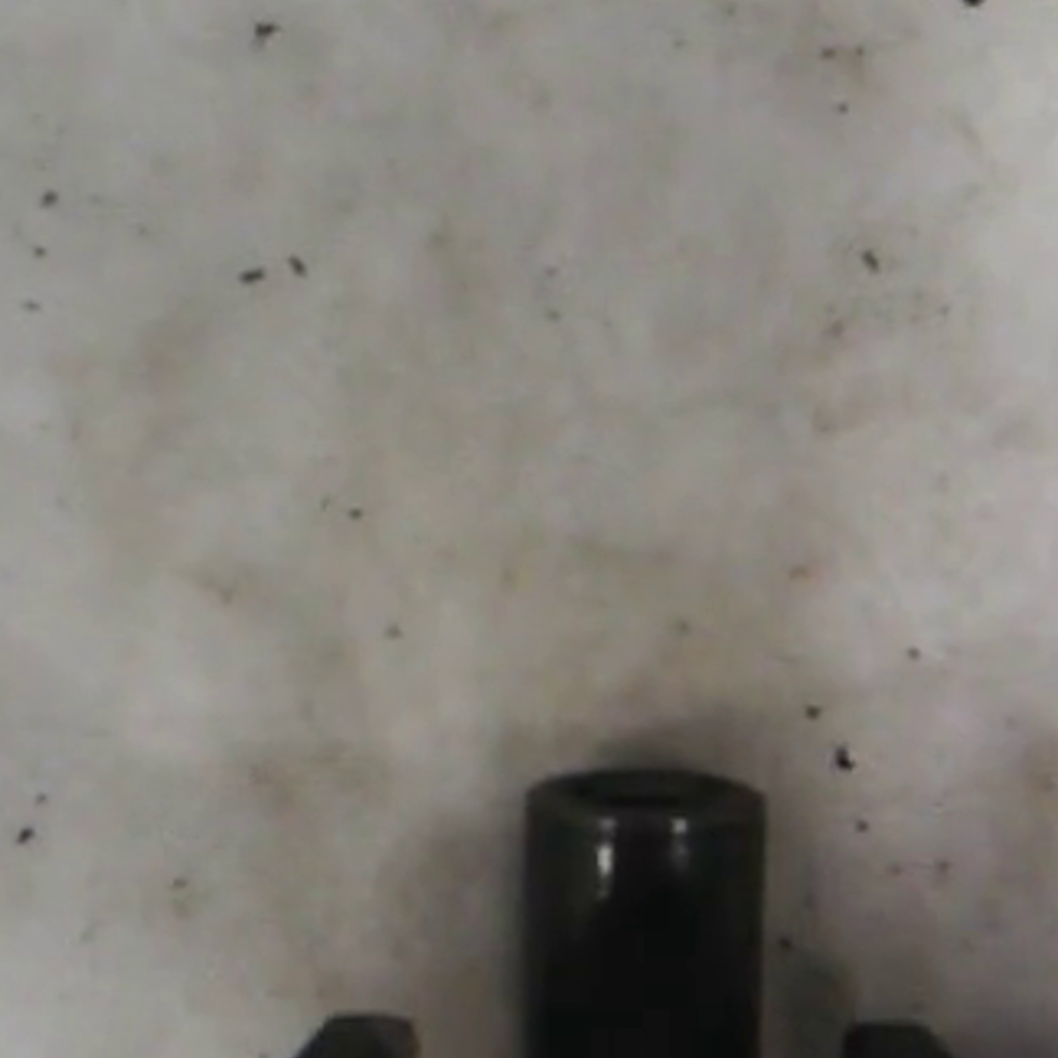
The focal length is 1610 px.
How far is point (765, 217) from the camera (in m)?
0.124
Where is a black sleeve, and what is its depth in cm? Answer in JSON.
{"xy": [644, 1010], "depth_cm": 11.7}
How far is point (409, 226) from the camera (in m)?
0.127
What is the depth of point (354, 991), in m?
0.135
